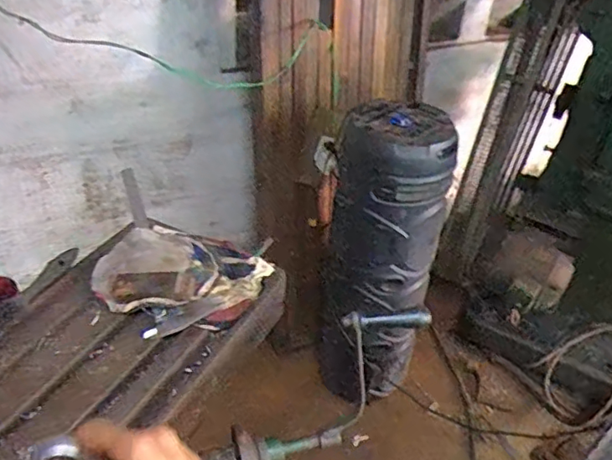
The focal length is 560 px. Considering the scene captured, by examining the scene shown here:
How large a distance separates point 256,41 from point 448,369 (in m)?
1.196

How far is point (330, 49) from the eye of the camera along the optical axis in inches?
63.22

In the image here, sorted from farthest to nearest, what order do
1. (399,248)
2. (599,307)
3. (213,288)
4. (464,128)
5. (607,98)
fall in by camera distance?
(464,128) → (599,307) → (607,98) → (399,248) → (213,288)

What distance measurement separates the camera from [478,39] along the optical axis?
203.6cm

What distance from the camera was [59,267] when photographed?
0.759 metres

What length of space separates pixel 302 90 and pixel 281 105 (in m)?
0.077

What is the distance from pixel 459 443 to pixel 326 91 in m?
1.099

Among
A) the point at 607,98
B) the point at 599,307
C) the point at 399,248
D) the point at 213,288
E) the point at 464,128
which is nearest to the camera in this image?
the point at 213,288

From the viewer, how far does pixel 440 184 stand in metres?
1.313

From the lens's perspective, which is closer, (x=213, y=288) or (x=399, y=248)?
(x=213, y=288)

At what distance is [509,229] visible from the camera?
1.785 meters

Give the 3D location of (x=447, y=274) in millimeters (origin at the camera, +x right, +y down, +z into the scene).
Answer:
(459, 146, 1834)

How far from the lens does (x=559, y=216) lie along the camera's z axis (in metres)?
1.717

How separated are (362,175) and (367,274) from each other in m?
0.279

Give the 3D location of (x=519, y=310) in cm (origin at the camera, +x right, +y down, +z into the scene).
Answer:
(64.8, 24.3, 171.2)

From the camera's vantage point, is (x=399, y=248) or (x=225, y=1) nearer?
(x=399, y=248)

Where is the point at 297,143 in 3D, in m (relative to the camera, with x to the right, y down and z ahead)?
(-0.028, -0.269, 1.767)

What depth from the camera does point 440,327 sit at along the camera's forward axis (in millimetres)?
1873

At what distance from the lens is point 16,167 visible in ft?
4.987

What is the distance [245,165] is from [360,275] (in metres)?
0.584

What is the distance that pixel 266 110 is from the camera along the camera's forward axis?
5.394ft

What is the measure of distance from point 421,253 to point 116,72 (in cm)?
90.0

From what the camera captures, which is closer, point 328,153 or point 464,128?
point 328,153
